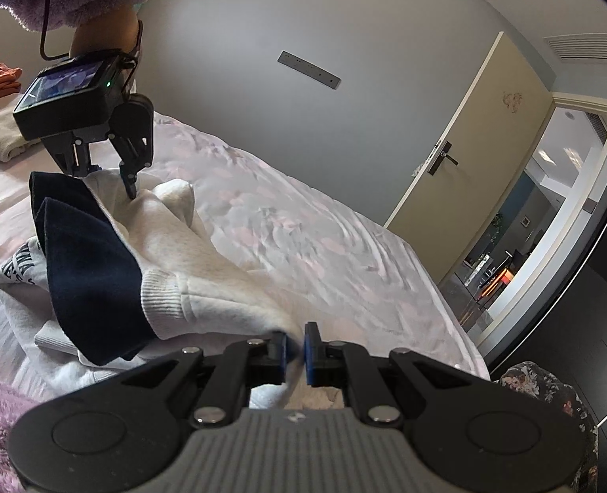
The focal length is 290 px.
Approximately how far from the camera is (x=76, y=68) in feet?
0.483

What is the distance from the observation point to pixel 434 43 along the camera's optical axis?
1.532 meters

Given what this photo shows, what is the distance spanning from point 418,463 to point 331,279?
2.000 feet

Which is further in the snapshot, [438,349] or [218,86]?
[218,86]

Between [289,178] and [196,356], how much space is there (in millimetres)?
1170

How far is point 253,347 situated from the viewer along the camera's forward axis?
94 millimetres

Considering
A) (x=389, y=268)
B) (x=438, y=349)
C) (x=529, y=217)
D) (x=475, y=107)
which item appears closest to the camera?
(x=438, y=349)

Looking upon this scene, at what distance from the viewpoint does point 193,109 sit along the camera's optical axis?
178.4cm

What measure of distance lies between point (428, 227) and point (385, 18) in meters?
1.506

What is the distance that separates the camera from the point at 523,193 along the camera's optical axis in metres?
4.093

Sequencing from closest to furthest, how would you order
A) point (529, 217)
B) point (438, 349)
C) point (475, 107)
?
point (438, 349) → point (475, 107) → point (529, 217)

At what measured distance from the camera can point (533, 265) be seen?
2.313 metres

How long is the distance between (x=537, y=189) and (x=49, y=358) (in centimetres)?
585.7

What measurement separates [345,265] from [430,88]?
1.635m

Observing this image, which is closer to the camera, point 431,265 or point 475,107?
point 475,107

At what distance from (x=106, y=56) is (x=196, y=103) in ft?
6.234

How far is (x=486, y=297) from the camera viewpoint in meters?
2.950

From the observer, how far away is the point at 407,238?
1.999m

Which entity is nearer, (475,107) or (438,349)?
(438,349)

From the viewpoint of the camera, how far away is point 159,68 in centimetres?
164.2

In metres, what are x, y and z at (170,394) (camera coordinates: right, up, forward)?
(-0.031, -0.035, 0.059)

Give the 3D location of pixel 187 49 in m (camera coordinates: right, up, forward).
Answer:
(-0.781, 1.356, 1.597)

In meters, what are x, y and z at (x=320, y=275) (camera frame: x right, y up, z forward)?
(0.038, -0.062, 0.643)
